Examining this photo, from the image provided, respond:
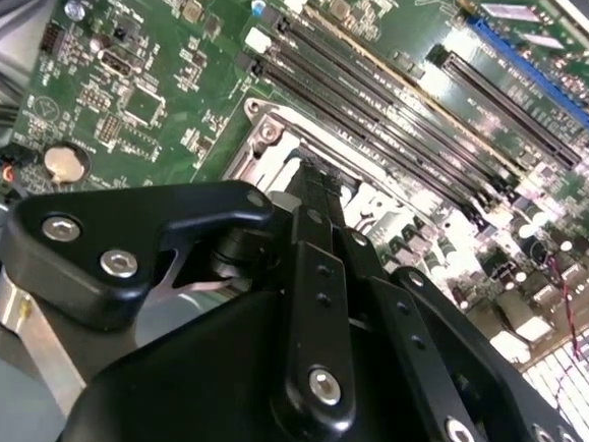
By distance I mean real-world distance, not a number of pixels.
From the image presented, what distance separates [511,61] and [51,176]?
0.772 ft

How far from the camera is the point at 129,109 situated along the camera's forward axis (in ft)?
0.635

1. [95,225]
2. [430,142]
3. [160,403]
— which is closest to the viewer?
[160,403]

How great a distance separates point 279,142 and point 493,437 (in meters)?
0.148

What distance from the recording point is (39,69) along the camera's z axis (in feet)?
0.602

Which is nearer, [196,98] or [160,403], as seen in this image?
[160,403]

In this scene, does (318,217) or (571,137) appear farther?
(571,137)

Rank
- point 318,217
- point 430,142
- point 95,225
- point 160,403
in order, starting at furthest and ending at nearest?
point 430,142 → point 318,217 → point 95,225 → point 160,403

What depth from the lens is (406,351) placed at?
7.8 centimetres

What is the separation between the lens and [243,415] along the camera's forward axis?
0.060 meters

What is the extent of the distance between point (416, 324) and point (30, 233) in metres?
0.078

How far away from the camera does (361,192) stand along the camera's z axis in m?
0.212

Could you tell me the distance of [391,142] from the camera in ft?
0.660

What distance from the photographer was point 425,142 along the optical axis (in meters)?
0.202

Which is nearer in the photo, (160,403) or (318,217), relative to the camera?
(160,403)

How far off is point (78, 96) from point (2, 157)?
0.048m

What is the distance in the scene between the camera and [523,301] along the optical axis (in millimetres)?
240

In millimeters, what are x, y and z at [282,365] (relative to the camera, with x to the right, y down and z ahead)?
(-2, 23, 65)

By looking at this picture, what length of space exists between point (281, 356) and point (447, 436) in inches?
1.12

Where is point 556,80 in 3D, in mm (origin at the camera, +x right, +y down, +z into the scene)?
(107, -57, 166)

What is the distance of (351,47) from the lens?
0.581 feet

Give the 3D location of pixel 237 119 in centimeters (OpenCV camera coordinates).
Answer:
(-2.8, -5.0, 19.7)

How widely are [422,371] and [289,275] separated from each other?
3.3 centimetres
